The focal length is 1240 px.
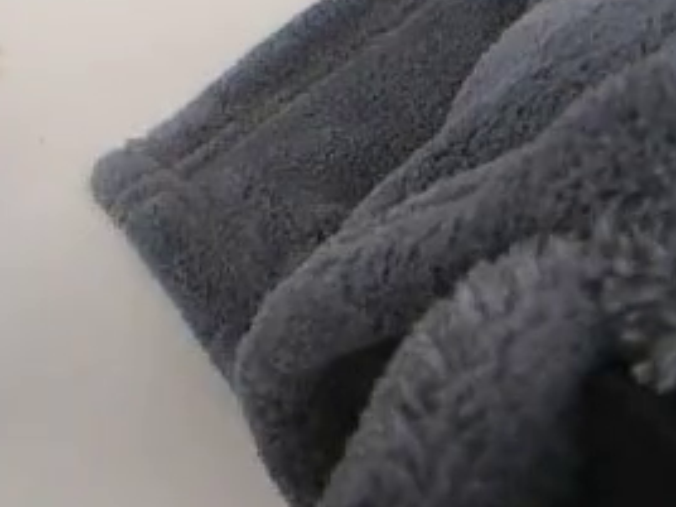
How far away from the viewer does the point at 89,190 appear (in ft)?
1.08

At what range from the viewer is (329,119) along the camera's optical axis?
29.0 cm

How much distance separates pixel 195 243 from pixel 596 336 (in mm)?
192

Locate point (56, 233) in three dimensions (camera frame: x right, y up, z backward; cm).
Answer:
(-7.5, 0.5, -32.8)

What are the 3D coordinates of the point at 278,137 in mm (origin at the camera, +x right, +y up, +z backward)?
(-14, 28, -295)

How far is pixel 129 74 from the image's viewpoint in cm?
33.7

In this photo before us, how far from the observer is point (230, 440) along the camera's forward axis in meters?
0.28

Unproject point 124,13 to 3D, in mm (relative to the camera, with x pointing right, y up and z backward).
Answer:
(-61, 68, -347)

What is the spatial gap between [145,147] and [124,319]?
44 mm

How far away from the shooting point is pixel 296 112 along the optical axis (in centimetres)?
29.5

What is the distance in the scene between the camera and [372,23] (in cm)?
29.4

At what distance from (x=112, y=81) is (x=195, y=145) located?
4.8 centimetres

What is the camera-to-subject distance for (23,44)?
0.36 m

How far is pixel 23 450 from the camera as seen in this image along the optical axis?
0.31m

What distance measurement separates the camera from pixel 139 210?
1.000 ft
